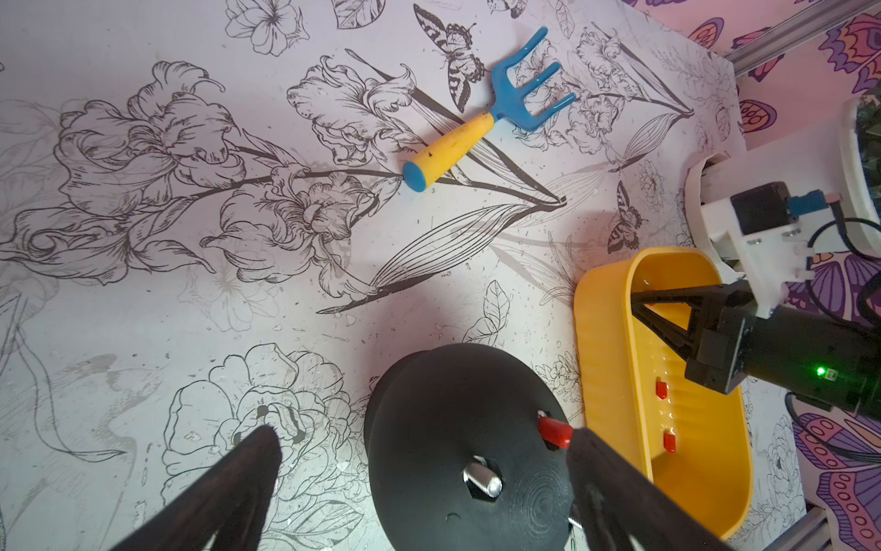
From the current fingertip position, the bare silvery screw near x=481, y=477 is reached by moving 2.3 cm to the right, 4.2 cm down and 1.6 cm forward.
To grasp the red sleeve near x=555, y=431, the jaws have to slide right.
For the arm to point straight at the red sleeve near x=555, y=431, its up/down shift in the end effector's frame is 3.6 cm down.
